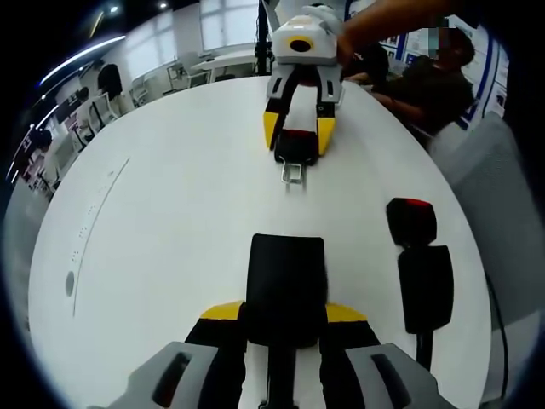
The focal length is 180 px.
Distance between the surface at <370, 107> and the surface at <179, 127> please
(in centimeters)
41.5 cm
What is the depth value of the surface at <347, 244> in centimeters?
14.9 cm
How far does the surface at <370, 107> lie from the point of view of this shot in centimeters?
32.3 cm
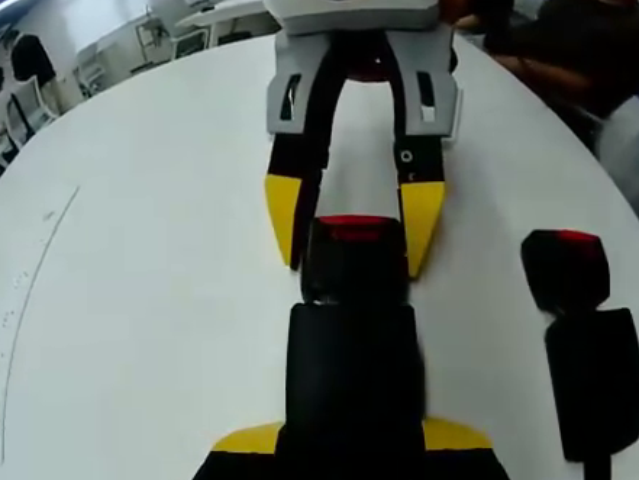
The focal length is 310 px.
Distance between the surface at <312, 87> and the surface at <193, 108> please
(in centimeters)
24.4 cm
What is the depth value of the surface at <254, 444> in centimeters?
8.0 cm
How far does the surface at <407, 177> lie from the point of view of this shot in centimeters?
13.6 cm
